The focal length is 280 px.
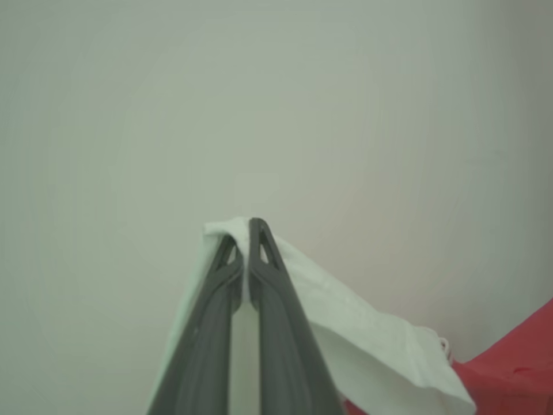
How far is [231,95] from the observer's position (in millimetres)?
358

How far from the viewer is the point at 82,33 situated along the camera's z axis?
299 millimetres

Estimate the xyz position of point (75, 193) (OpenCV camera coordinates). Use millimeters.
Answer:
(-229, -17, 289)

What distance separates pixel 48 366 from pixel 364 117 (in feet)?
1.775

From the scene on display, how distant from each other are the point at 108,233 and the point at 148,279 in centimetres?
7.5

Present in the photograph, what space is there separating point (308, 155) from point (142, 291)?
0.957 feet

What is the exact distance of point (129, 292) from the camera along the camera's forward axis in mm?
318

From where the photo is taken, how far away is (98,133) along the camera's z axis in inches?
11.79

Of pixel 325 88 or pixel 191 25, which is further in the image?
pixel 325 88

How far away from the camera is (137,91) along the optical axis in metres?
0.316

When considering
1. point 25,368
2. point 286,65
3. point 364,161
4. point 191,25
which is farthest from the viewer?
point 364,161

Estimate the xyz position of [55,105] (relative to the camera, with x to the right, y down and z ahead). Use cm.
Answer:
(-25.0, -11.7, 28.5)

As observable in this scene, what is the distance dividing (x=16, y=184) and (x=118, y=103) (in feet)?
0.476

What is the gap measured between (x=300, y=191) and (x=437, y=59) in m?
0.339

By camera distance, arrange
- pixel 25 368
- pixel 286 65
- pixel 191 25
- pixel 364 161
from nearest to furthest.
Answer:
pixel 25 368 → pixel 191 25 → pixel 286 65 → pixel 364 161

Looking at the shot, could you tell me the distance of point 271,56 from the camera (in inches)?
15.34

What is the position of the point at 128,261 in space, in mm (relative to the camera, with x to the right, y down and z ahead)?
(-179, 65, 313)

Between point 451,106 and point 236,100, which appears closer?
point 236,100

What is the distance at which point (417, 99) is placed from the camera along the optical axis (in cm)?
49.0

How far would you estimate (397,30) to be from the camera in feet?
1.540

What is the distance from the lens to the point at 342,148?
444 mm

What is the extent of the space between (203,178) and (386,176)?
30.5cm
